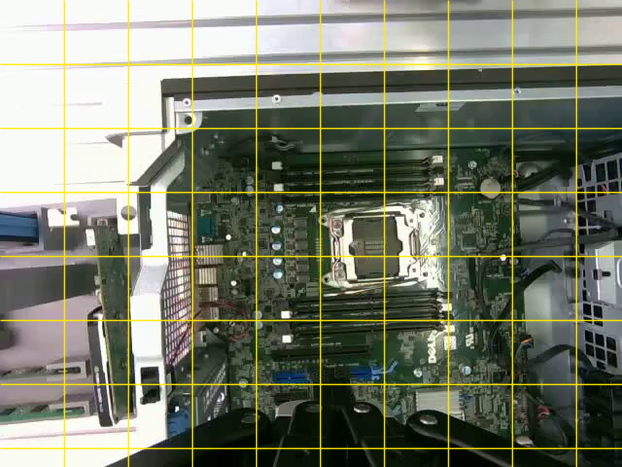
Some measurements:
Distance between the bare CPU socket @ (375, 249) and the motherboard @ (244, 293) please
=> 129 millimeters
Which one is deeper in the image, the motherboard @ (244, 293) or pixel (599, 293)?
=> The motherboard @ (244, 293)
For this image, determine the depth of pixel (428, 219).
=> 364 millimeters
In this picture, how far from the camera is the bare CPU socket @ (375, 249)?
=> 360 millimeters
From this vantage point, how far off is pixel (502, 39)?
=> 383 millimeters
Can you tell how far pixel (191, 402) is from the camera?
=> 249 millimeters
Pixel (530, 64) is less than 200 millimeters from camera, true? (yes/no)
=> No
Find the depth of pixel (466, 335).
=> 364 millimeters
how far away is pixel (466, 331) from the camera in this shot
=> 364 millimeters
